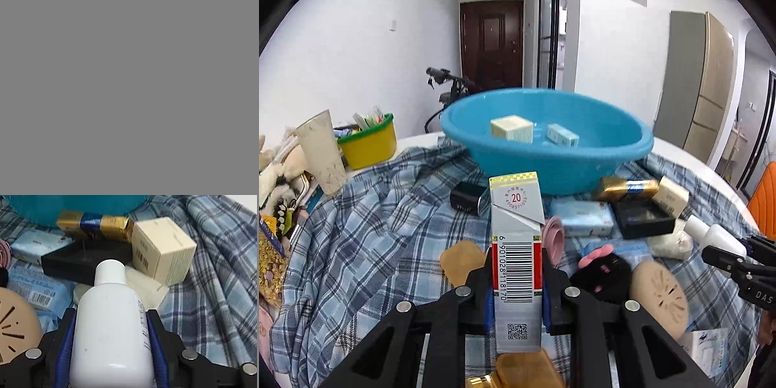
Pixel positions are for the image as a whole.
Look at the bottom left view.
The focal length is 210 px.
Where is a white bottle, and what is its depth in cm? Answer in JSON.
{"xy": [111, 329], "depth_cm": 8.8}
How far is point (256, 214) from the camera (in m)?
0.256
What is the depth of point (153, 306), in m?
0.166
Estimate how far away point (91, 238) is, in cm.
23.2
